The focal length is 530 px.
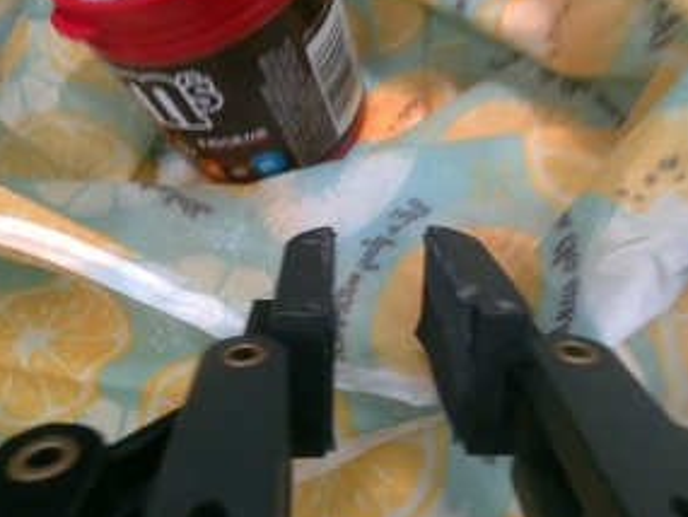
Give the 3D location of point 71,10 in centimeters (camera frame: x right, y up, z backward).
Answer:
(-5.6, 5.1, -10.7)

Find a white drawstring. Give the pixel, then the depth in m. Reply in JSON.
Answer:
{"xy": [20, 237], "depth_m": 0.117}

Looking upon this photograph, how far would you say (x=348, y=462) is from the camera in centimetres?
11.7

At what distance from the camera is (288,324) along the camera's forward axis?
0.076 metres

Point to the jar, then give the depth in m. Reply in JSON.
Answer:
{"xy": [225, 76], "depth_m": 0.118}

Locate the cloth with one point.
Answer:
(587,208)

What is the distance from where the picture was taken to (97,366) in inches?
4.94

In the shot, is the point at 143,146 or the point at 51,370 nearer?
the point at 51,370

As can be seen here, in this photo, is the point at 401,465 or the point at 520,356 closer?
the point at 520,356

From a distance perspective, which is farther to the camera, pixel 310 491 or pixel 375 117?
pixel 375 117

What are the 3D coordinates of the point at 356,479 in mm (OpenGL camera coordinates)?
(3, -49, -117)

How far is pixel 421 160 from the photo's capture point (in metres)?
0.133

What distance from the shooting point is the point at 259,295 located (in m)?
0.113

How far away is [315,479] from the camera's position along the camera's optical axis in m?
0.119

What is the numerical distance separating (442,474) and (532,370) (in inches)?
2.26

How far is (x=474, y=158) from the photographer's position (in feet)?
0.426

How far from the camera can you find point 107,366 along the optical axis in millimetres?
125

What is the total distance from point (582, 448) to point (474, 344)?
0.068ft

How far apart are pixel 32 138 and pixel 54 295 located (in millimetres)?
59

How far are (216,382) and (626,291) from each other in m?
0.057
